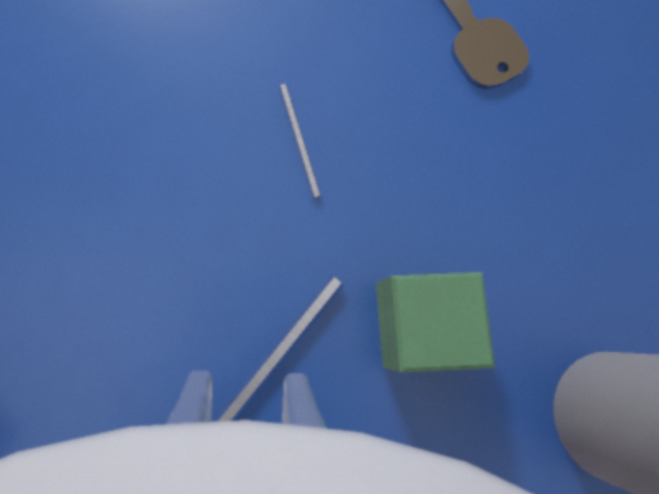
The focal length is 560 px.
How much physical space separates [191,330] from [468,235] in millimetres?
93

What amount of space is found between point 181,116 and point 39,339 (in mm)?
83

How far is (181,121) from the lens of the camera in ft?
0.60

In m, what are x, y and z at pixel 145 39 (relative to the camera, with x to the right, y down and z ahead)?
(-0.064, -0.072, 0.185)

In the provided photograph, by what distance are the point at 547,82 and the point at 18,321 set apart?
0.19m

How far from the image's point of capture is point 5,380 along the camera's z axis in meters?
0.17

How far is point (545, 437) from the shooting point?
0.592 feet

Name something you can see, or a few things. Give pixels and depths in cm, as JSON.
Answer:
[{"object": "block", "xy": [434, 321], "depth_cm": 15.6}, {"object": "key", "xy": [477, 35], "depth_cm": 19.4}]

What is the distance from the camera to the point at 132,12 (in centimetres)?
18.6

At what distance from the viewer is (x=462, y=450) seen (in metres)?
0.18

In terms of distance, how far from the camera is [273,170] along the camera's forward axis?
7.21 inches

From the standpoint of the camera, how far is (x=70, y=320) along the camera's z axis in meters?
0.17

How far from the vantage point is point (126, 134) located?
0.589 feet

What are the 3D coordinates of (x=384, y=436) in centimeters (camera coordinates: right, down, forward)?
(1.5, 5.5, 17.5)

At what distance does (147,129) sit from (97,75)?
0.088ft
